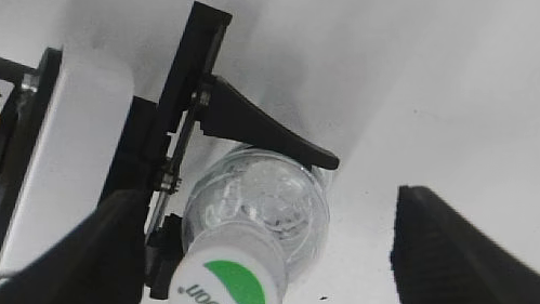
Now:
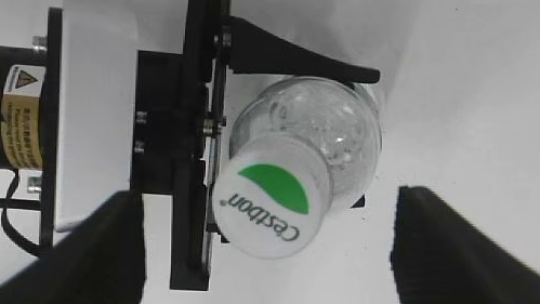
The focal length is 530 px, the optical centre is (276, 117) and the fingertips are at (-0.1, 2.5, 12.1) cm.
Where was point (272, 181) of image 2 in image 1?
[235, 280]
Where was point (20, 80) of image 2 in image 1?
out of view
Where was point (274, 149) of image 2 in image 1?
[242, 247]
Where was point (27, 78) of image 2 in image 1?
out of view
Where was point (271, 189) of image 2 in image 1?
[232, 288]
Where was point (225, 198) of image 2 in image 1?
[184, 286]
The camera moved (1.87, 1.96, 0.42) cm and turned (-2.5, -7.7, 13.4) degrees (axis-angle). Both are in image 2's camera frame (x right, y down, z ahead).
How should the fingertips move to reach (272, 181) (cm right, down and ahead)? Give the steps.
Same point in image 1: (235, 280)
Lens distortion: small
Corrected for the turn = (235, 280) rotated by (2.5, 7.7, -13.4) degrees = (342, 252)
Parallax in y = 252 - 181 = 71 px
Pixels from centre = 252 - 117 = 135 px
Depth = (focal length × move down - pixels from centre × move ahead) / parallax = (530 × 1.96 - 135 × 0.42) / 71 = (1038.8 - 56.7) / 71 = 982.1 / 71 = 13.8 cm
Right of the camera = (x - centre x) × depth / focal length = (272 - 276) × 13.8 / 530 = -0.1 cm
Down from the camera = (y - centre y) × depth / focal length = (181 - 117) × 13.8 / 530 = 1.7 cm
From the fingertips = (right, down, depth) - fingertips = (-0.1, 1.7, 13.8) - (-0.1, 2.5, 12.1) = (0.0, -0.8, 1.7) cm
Between the fingers? no
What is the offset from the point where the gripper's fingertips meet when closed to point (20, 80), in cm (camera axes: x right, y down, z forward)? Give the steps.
Same point in image 1: out of view, so can't triangulate
Depth by eye ≈ 21.9 cm
Right of the camera = (x - centre x) × depth / focal length = (20 - 276) × 21.9 / 530 = -10.6 cm
Down from the camera = (y - centre y) × depth / focal length = (80 - 117) × 21.9 / 530 = -1.5 cm
From the fingertips = (right, down, depth) - fingertips = (-10.6, -1.5, 21.9) - (-0.1, 2.5, 12.1) = (-10.5, -4.0, 9.8) cm
Between the fingers? no
